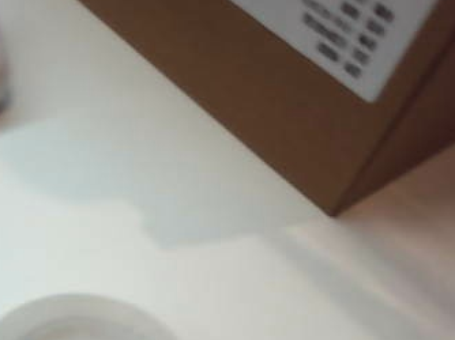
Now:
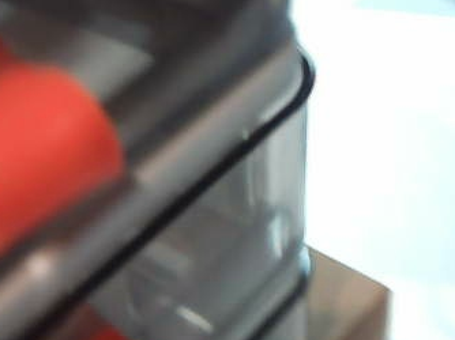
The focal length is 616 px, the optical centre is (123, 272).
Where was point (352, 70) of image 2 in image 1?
out of view
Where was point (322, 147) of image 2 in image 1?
out of view
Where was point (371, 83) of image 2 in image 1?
out of view
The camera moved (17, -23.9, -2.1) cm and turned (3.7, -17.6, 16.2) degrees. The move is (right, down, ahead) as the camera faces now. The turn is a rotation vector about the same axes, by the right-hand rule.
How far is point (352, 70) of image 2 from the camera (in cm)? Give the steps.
Same point in image 1: out of view, so can't triangulate
Depth by eye ≈ 42.9 cm
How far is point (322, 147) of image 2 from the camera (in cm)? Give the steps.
Same point in image 1: out of view, so can't triangulate
Depth by eye ≈ 38.5 cm
